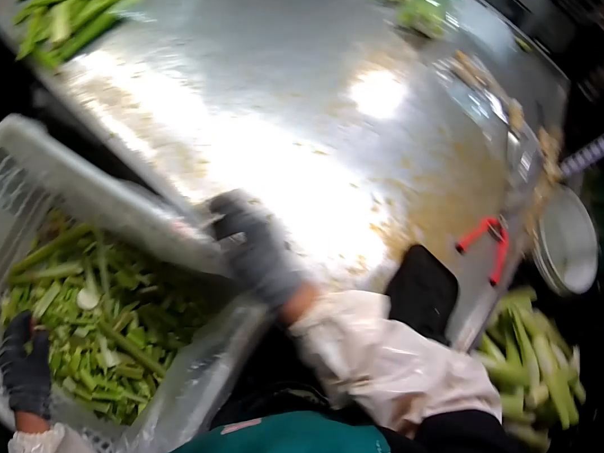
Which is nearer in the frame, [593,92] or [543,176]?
[543,176]

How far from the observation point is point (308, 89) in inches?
24.46

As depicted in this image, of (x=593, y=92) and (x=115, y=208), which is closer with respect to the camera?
(x=115, y=208)

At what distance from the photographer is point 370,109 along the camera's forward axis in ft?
2.106

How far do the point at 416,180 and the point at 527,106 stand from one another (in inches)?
19.33

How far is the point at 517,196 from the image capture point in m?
0.630

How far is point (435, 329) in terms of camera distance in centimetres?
49.3

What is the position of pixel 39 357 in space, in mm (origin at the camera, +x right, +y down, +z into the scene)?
(-303, 153, 295)

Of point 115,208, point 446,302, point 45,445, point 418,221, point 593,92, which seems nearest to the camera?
point 45,445

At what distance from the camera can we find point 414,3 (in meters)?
0.728

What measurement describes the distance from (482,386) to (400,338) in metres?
0.104

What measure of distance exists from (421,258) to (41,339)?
0.556 metres

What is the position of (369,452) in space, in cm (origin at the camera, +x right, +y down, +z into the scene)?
(5.6, 17.7, 22.6)

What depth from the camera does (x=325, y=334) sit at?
31.0 centimetres

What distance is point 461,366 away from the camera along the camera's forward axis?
29.3cm

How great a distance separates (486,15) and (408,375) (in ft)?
3.375

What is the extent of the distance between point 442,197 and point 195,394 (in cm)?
52.9

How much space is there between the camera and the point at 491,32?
0.787 m

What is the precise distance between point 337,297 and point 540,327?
665mm

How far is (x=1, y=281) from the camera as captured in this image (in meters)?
0.592

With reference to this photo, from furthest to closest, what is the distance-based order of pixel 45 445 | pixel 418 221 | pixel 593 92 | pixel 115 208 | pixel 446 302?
pixel 593 92
pixel 418 221
pixel 446 302
pixel 115 208
pixel 45 445

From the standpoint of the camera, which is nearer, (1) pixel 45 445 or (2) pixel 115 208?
(1) pixel 45 445

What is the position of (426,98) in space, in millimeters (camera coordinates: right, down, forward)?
(267, -272, 670)
